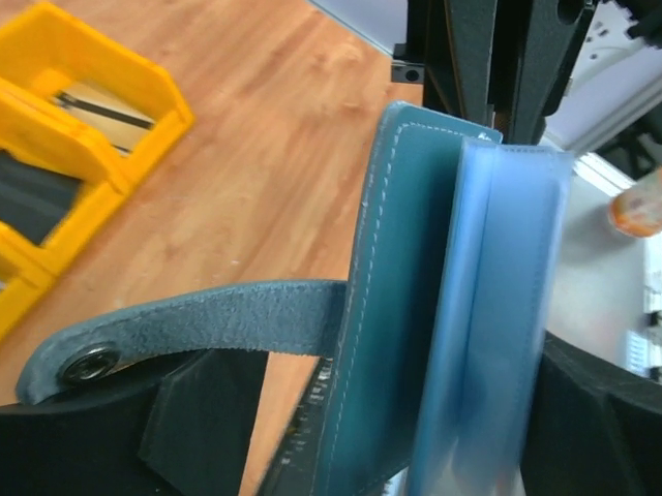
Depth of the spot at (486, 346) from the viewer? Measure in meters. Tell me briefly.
Looks like 0.091 m.

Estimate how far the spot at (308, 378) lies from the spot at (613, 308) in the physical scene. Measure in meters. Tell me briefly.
Best guess: 0.559 m.

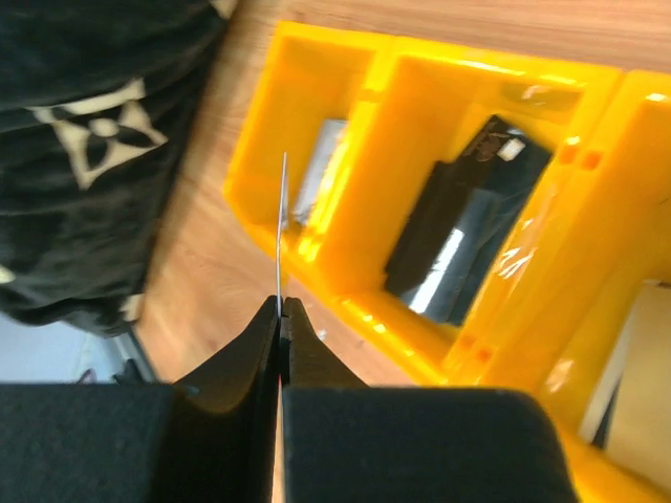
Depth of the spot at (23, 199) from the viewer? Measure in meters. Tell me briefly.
Looks like 0.455 m.

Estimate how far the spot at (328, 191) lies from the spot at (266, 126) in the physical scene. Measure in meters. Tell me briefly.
Best guess: 0.108 m.

